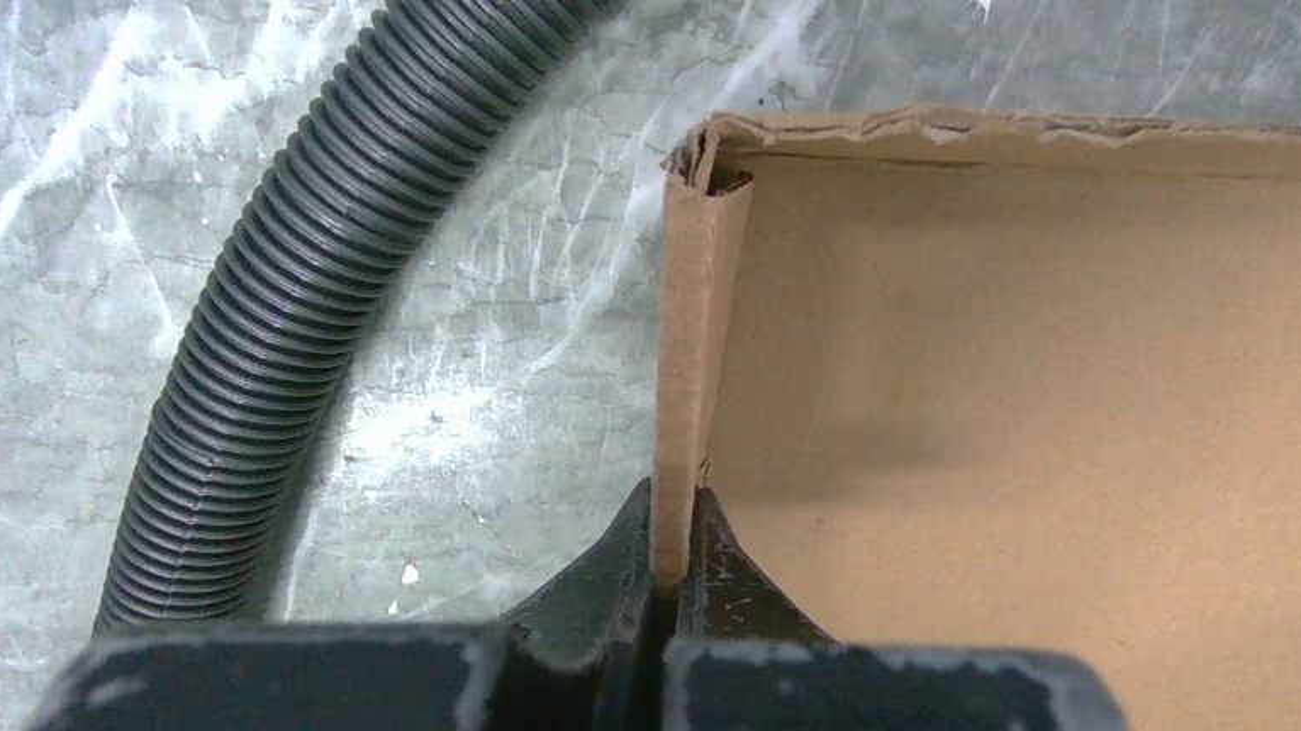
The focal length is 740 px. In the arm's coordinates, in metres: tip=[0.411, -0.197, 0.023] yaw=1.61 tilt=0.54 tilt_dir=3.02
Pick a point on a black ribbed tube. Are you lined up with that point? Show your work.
Black ribbed tube: pixel (452, 58)
Going straight down, the gripper lands at: (679, 477)
Error right in the picture ≈ -0.035 m
Error up in the picture ≈ 0.079 m
Picture right, in the arm's axes = (cos(yaw), sin(yaw)) = (cos(1.61), sin(1.61)) = (-0.039, 0.999)
Picture up, in the arm's axes = (-sin(yaw), cos(yaw)) = (-0.999, -0.039)
Move = error right · picture right + error up · picture up = -0.035 · (-0.039, 0.999) + 0.079 · (-0.999, -0.039) = (-0.078, -0.038) m
Goal = tip + move = (0.411, -0.197) + (-0.078, -0.038) = (0.333, -0.235) m
Distance to move = √((-0.078)² + (-0.038)²) = 0.087 m
Lined up (within 0.02 m)? 0.087 ≥ 0.02, so no
